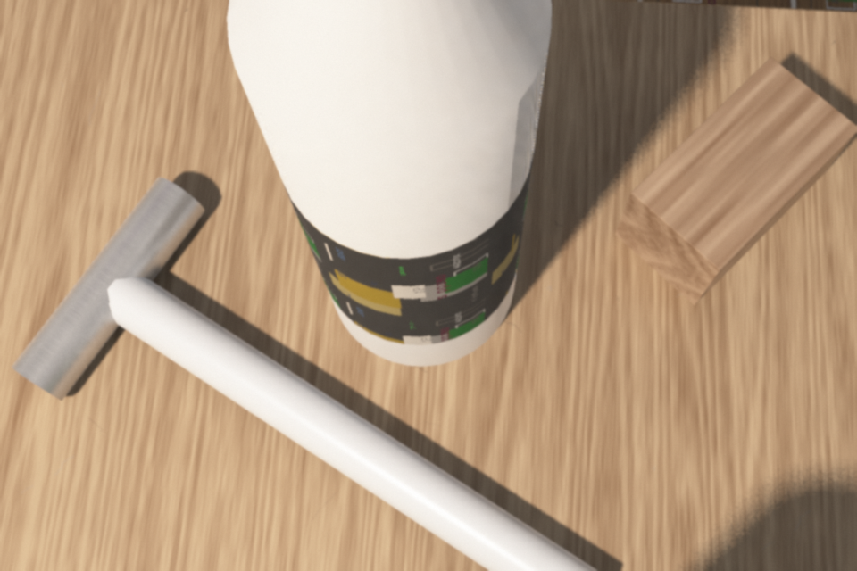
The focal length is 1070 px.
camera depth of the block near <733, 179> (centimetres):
46
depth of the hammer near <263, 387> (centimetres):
47
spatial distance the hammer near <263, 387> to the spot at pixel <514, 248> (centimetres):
13
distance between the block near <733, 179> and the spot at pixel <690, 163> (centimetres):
2
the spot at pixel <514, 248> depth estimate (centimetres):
41
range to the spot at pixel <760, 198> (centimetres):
46
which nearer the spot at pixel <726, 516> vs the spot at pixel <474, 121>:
spot at pixel <474, 121>
